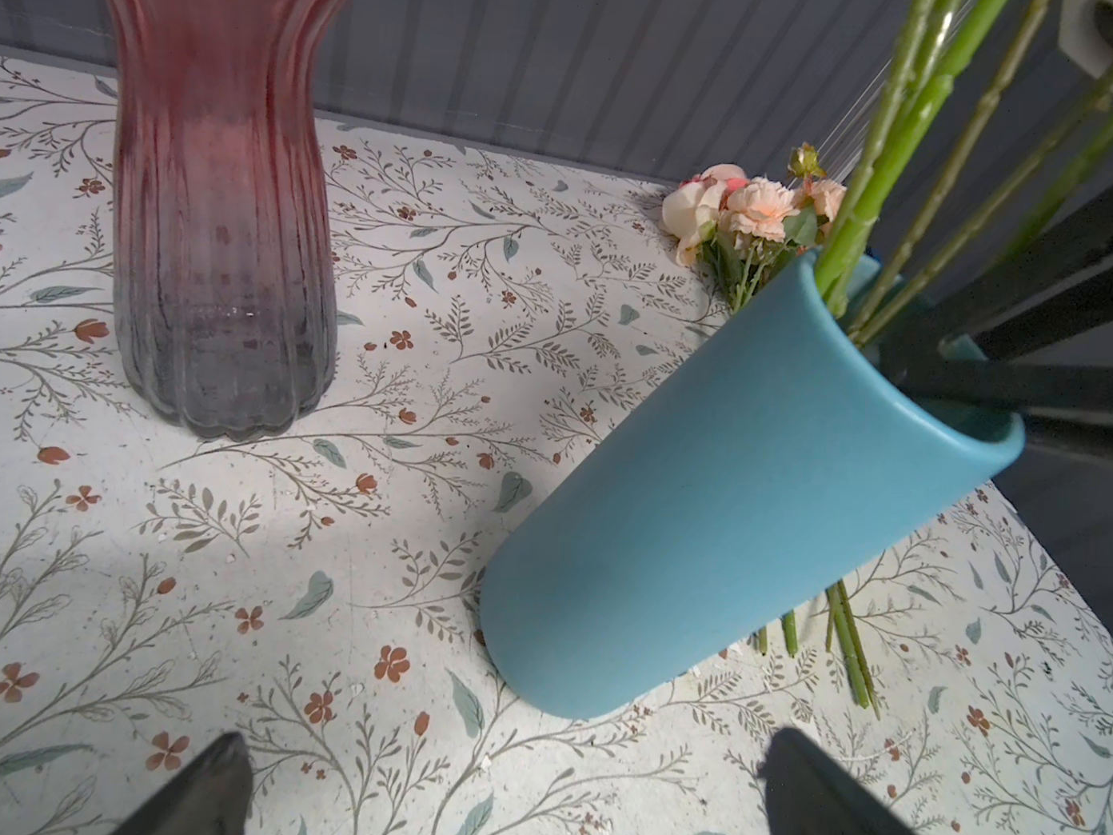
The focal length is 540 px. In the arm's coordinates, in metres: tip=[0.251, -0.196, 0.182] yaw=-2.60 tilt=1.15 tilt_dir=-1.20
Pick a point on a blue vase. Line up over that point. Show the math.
Blue vase: at (738, 512)
Where the gripper would land: (362, 829)
Gap right in the picture ≈ 0.067 m
Gap up in the picture ≈ 0.059 m
Picture right, in the arm's axes = (cos(yaw), sin(yaw)) = (cos(-2.60), sin(-2.60)) = (-0.857, -0.516)
Picture up, in the arm's axes = (-sin(yaw), cos(yaw)) = (0.516, -0.857)
Move = gap right × picture right + gap up × picture up = 0.067 × (-0.857, -0.516) + 0.059 × (0.516, -0.857) = (-0.027, -0.085) m
Goal = tip + move = (0.251, -0.196) + (-0.027, -0.085) = (0.224, -0.281) m
Length of the move = √((-0.027)² + (-0.085)²) = 0.089 m
Lined up to begin with (within 0.02 m)? 0.089 ≥ 0.02, so no
